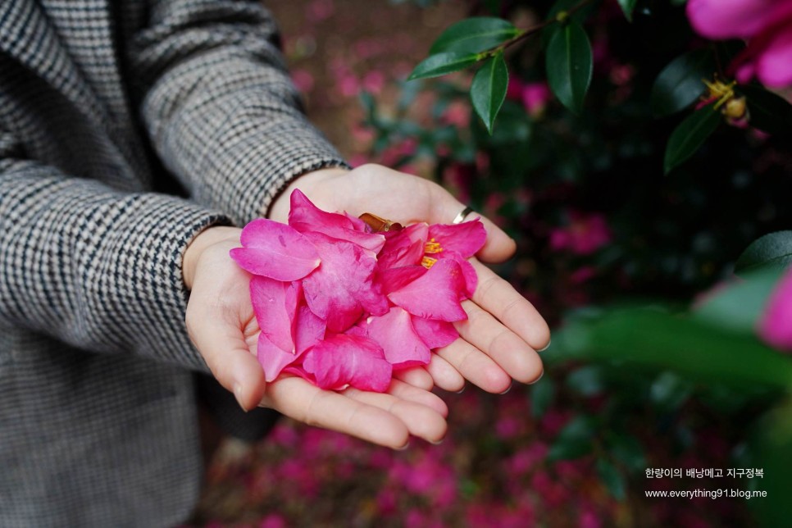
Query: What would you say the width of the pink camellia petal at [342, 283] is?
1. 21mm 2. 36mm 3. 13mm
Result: 2. 36mm
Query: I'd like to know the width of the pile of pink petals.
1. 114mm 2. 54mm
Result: 1. 114mm
